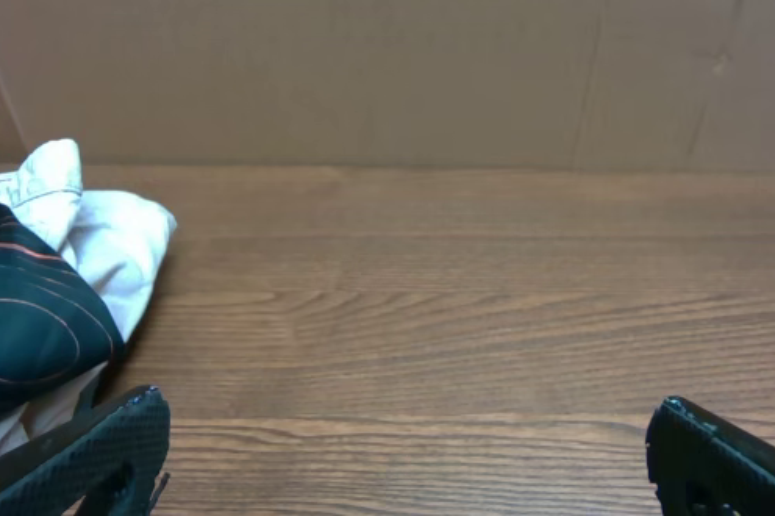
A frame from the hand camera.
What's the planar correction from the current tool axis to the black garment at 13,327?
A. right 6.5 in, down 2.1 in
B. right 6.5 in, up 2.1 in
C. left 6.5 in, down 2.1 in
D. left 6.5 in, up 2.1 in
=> C
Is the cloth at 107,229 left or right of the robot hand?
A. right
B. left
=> B
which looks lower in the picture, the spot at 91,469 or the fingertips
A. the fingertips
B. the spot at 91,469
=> B
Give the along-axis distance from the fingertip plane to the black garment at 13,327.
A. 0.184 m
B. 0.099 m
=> B
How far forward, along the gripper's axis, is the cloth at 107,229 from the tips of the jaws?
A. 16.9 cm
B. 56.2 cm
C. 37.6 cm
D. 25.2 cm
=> D
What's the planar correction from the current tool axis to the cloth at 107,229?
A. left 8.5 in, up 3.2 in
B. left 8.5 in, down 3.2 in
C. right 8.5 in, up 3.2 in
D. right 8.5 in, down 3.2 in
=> B
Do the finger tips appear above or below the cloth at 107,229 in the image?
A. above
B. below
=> B
